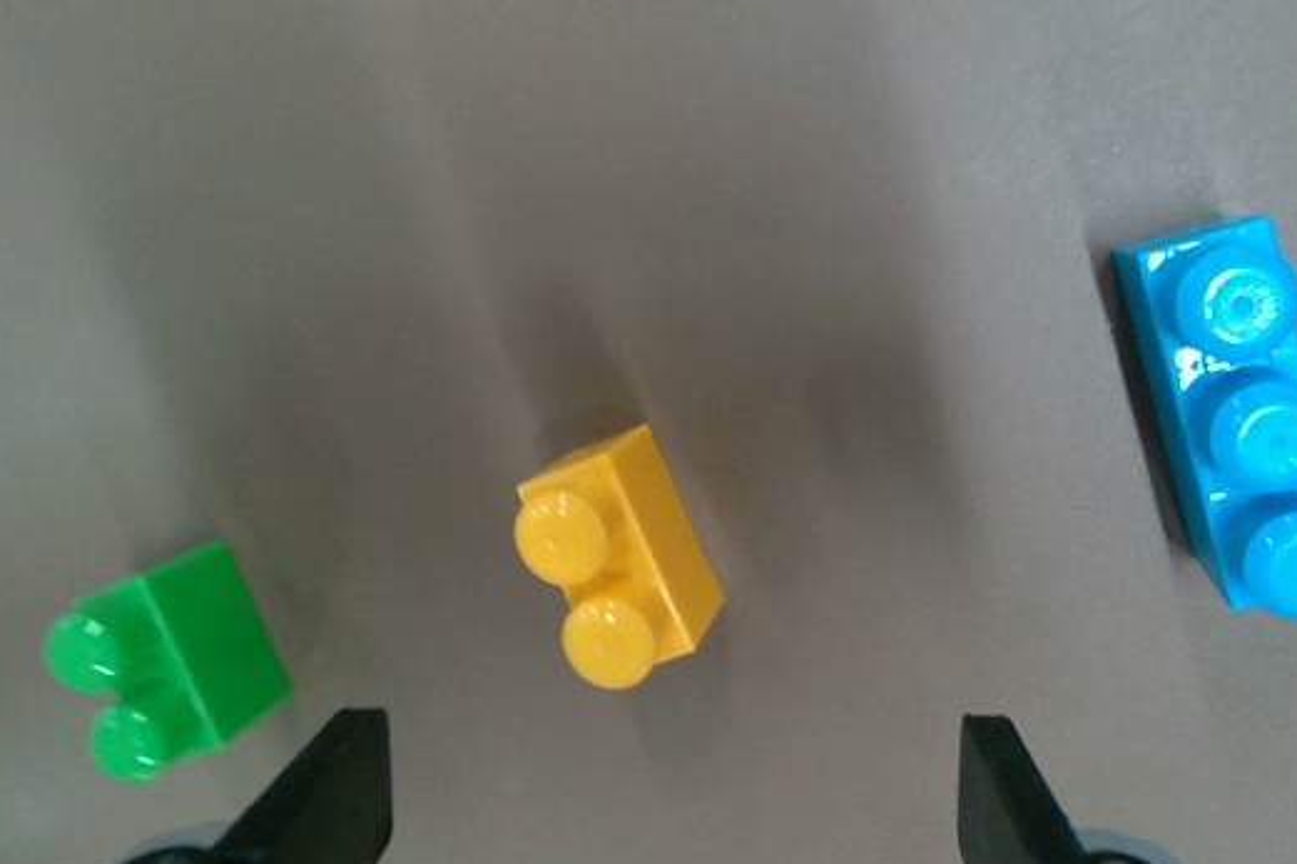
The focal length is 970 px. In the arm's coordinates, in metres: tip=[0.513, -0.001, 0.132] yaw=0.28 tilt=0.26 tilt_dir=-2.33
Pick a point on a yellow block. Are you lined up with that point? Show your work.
Yellow block: pixel (621, 558)
Going straight down, the gripper lands at: (804, 476)
Error right in the picture ≈ -0.045 m
Error up in the picture ≈ -0.012 m
Picture right, in the arm's axes = (cos(yaw), sin(yaw)) = (cos(0.28), sin(0.28)) = (0.961, 0.276)
Picture up, in the arm's axes = (-sin(yaw), cos(yaw)) = (-0.276, 0.961)
Move = error right × picture right + error up × picture up = -0.045 × (0.961, 0.276) + (-0.012) × (-0.276, 0.961) = (-0.040, -0.024) m
Goal = tip + move = (0.513, -0.001) + (-0.040, -0.024) = (0.473, -0.025) m
Distance to move = √((-0.040)² + (-0.024)²) = 0.047 m
Lined up (within 0.02 m)? 0.047 ≥ 0.02, so no
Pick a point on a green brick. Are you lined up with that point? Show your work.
Green brick: pixel (163, 663)
Going straight down, the gripper lands at: (804, 476)
Error right in the picture ≈ -0.208 m
Error up in the picture ≈ -0.062 m
Picture right, in the arm's axes = (cos(yaw), sin(yaw)) = (cos(0.28), sin(0.28)) = (0.961, 0.276)
Picture up, in the arm's axes = (-sin(yaw), cos(yaw)) = (-0.276, 0.961)
Move = error right × picture right + error up × picture up = -0.208 × (0.961, 0.276) + (-0.062) × (-0.276, 0.961) = (-0.183, -0.117) m
Goal = tip + move = (0.513, -0.001) + (-0.183, -0.117) = (0.330, -0.118) m
Distance to move = √((-0.183)² + (-0.117)²) = 0.217 m
Lined up (within 0.02 m)? 0.217 ≥ 0.02, so no
